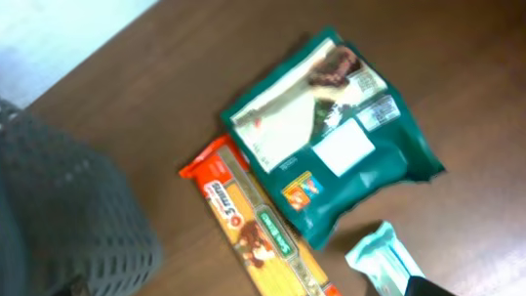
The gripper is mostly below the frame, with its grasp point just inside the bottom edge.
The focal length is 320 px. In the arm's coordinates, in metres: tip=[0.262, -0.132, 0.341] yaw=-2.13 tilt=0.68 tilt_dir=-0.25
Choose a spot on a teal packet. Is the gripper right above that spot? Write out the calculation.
Teal packet: at (325, 132)
Where the gripper would land: (309, 255)
Offset right in the image ~ 0.026 m
Offset up in the image ~ 0.147 m
Image right, in the arm's axes = (cos(yaw), sin(yaw)) = (cos(-2.13), sin(-2.13)) = (-0.531, -0.848)
Image up, in the arm's axes = (-sin(yaw), cos(yaw)) = (0.848, -0.531)
Move = offset right * image right + offset up * image up = 0.026 * (-0.531, -0.848) + 0.147 * (0.848, -0.531) = (0.111, -0.100) m
Goal = tip + move = (0.262, -0.132) + (0.111, -0.100) = (0.373, -0.232) m
Length of the move = sqrt(0.111**2 + (-0.100)**2) = 0.149 m
Lined up (within 0.02 m)? 0.149 >= 0.02, so no
